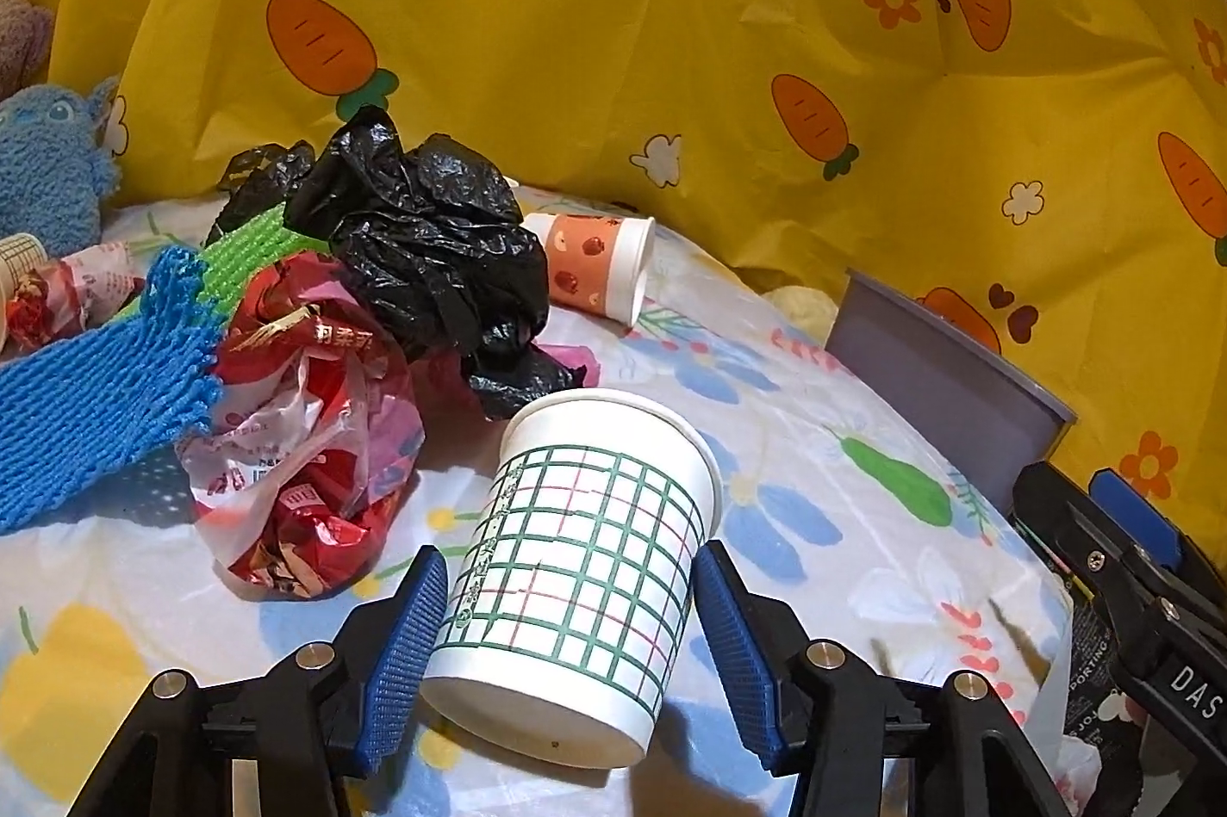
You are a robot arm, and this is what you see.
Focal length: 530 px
Q: The black bag near column 423, row 240 stays put; to reach it, must the tipped orange cup move farther from the camera or closer to it?
A: closer
Q: Tell me whether the green grid has to head closer to the camera or farther from the camera to reach the tipped orange cup.
A: farther
Q: in terms of distance from the camera, is the red wrapper farther or closer than the tipped orange cup?
A: closer
Q: The red wrapper stays put; if you carried the green grid there, would you move it right or left across the image?
A: left
Q: Is the width of the green grid shorter than 3 inches? Answer yes or no.
A: yes
Q: which direction does the tipped orange cup need to be dragged to reach the red wrapper, right or left?
A: left
Q: Judging by the image, which way, down or up, should the black bag near column 423, row 240 go to reach the green grid?
A: down
Q: In this photo, which way must the tipped orange cup travel vertically to reach the red wrapper: up or down?
A: down
